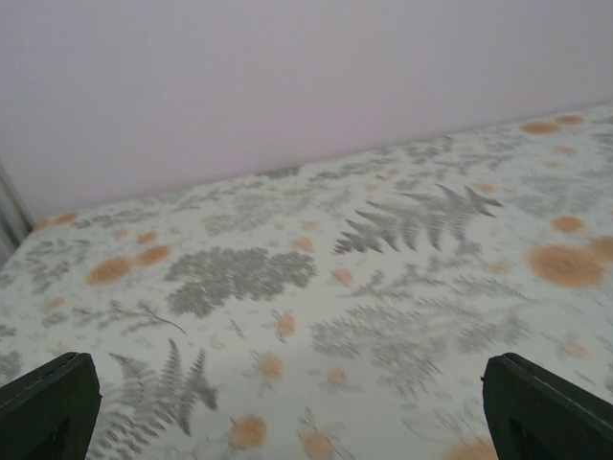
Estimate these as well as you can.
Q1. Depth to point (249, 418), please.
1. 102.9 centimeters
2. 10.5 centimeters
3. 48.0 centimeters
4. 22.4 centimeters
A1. 4

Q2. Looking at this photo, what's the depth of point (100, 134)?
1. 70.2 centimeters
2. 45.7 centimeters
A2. 2

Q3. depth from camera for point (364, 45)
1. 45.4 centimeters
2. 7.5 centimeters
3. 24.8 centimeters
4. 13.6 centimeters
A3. 1

